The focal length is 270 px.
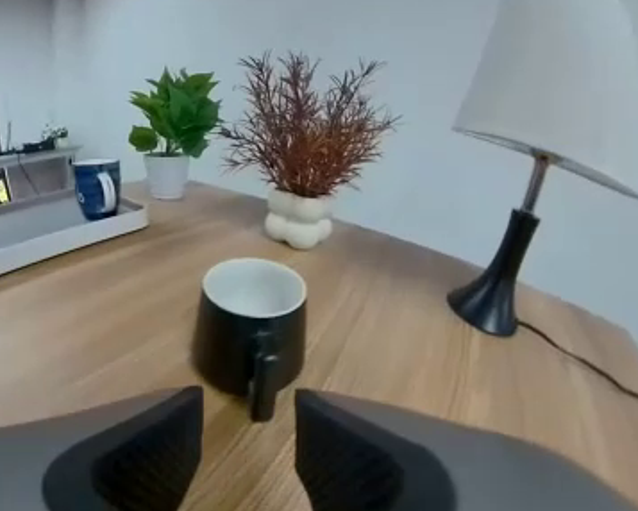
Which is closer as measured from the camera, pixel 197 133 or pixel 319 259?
pixel 319 259

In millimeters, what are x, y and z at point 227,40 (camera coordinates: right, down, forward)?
(-356, -985, 982)

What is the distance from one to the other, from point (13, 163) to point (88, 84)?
945 mm

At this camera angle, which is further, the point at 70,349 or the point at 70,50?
the point at 70,50

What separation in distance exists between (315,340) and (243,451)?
11.7 cm

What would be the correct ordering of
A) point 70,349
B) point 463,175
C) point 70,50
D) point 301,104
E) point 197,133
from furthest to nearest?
point 70,50 > point 463,175 > point 197,133 > point 301,104 > point 70,349

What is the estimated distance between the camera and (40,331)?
0.15 meters

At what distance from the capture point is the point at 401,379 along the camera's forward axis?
21.7cm

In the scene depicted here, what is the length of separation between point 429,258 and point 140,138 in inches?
23.67

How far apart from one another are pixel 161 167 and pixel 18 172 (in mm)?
3020

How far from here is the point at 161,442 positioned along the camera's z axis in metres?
0.07

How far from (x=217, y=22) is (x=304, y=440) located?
5.005 ft

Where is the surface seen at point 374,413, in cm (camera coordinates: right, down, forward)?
(2.1, 5.4, 8.7)

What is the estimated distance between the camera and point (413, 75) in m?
0.78

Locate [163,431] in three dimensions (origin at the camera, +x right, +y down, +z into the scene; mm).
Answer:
(-48, 60, 69)

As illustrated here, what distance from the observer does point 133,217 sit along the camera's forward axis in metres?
0.34

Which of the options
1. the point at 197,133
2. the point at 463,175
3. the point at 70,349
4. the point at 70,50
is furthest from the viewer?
the point at 70,50

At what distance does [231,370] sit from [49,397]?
0.14m

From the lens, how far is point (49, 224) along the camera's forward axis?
29.8cm

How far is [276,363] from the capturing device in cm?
14.2

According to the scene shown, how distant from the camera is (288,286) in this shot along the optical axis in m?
0.20

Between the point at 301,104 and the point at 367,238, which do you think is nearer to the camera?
the point at 301,104

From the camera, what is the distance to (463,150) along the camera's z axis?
30.85 inches
